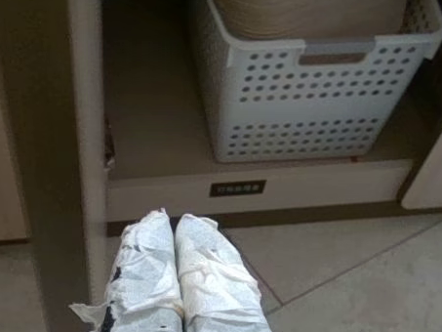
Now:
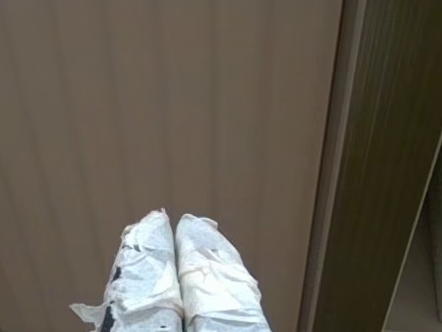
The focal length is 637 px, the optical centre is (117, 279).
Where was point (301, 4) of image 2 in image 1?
out of view
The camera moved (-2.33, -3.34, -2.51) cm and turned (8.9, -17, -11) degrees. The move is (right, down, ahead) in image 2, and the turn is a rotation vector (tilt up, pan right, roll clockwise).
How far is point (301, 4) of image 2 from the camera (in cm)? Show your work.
Match in image 1: out of view, so can't triangulate
Depth ≈ 46.8 cm
